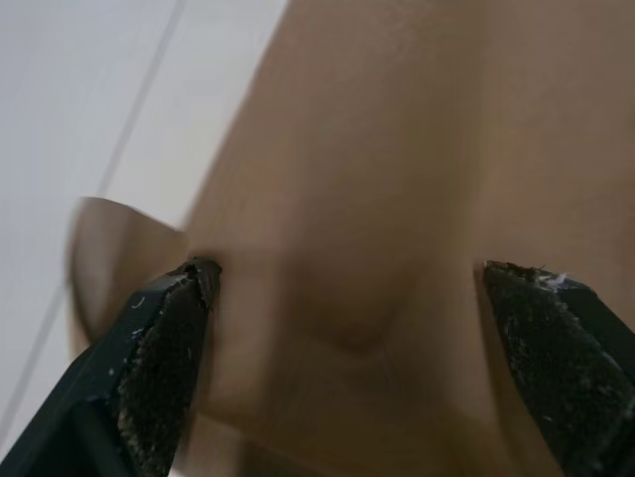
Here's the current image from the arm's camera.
> What depth does the camera see the spot at pixel [504, 311] at? Spell it out.
nine centimetres
> How far off is the spot at pixel [516, 263] from whoever took this picture? Spell it out.
ten centimetres
> Which sits closer to the camera, the spot at pixel [288, 294] or the spot at pixel [163, 106], in this frame?
the spot at pixel [288, 294]
> Length of the straight line joining the spot at pixel [504, 311] and the spot at pixel [163, 106]? Spell it out.
twenty-two centimetres
> Depth reading at the spot at pixel [567, 322]? Spell it out.
seven centimetres
> Please verify whether the lens is less than 4 centimetres from the spot at pixel [180, 296]. Return a boolean.
false
